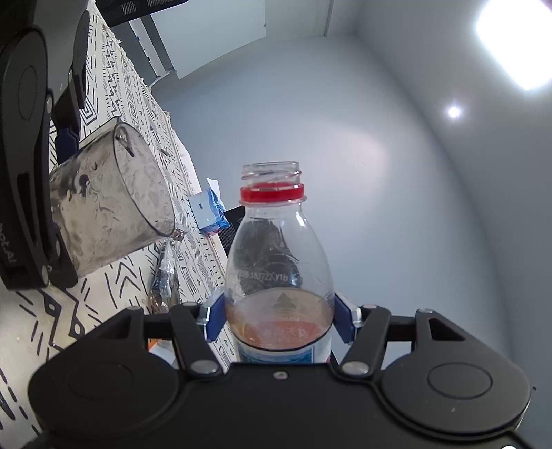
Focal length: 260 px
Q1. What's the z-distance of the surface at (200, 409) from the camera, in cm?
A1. 4.2 cm

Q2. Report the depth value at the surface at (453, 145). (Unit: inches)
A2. 73.2 in

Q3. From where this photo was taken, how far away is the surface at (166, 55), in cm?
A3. 152.2 cm

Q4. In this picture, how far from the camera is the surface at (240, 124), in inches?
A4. 72.9 in

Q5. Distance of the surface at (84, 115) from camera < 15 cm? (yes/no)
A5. no

